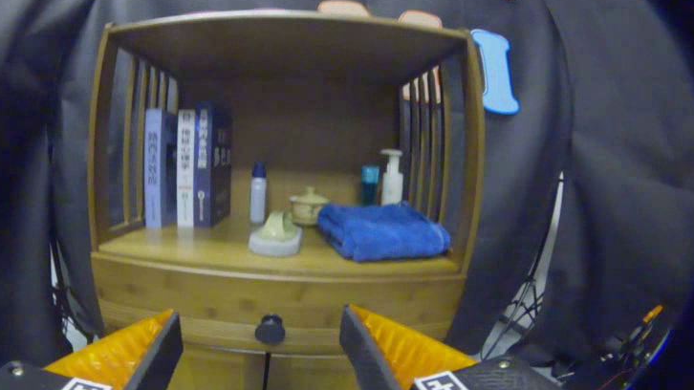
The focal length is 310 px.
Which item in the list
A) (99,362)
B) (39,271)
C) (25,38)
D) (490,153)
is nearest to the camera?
(99,362)

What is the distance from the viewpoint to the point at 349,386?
1.359 ft

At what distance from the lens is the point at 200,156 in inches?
20.68

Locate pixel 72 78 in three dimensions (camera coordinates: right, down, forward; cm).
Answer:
(-66.2, -35.6, 50.8)

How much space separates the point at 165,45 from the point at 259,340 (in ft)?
1.773

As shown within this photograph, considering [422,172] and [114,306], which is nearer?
[114,306]

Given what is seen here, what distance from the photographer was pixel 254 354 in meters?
0.383

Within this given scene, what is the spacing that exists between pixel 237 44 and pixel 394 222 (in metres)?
0.415

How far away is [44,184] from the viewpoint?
482mm

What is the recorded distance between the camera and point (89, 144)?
1.041 feet

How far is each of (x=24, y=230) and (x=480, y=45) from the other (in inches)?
54.10

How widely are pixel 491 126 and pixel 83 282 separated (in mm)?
1252

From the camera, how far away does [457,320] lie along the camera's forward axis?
2.948 feet

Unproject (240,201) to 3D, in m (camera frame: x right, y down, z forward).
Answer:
(-0.249, 0.017, 0.707)

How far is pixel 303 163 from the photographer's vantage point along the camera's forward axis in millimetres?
723

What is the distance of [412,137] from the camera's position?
642mm

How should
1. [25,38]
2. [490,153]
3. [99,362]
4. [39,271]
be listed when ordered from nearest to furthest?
[99,362] → [25,38] → [39,271] → [490,153]

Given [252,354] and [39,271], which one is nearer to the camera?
[252,354]

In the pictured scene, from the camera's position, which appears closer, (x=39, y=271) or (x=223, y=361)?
(x=223, y=361)

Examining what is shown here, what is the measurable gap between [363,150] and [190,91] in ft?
1.492

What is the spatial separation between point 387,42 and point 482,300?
88.3 cm

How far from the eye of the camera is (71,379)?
47mm

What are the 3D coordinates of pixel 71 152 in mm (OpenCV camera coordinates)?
(-652, -126, 533)
